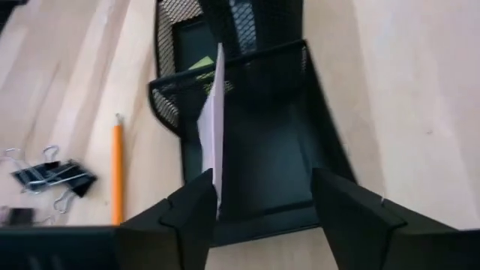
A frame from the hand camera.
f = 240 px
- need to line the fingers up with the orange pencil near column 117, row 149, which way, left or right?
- Left.
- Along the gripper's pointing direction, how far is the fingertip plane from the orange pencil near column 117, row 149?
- ~3.4 inches.
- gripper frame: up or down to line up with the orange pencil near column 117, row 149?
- Down.
